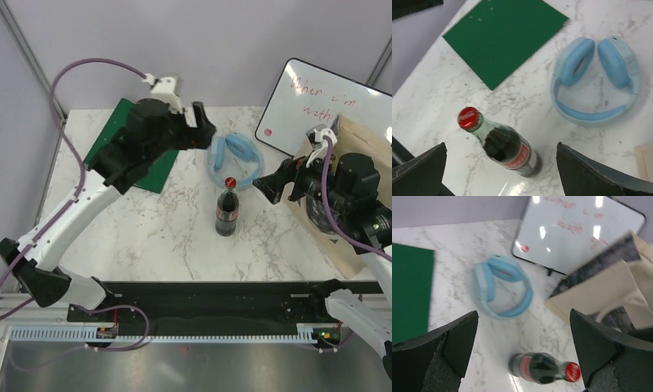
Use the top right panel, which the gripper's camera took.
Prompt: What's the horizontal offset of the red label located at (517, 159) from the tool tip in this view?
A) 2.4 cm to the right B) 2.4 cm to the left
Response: A

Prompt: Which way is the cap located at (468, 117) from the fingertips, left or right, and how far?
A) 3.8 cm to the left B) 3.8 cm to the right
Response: A

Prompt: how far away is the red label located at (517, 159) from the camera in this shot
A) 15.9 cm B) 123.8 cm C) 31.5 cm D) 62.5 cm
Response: C

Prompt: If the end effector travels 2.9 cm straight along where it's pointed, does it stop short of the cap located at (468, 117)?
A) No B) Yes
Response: B

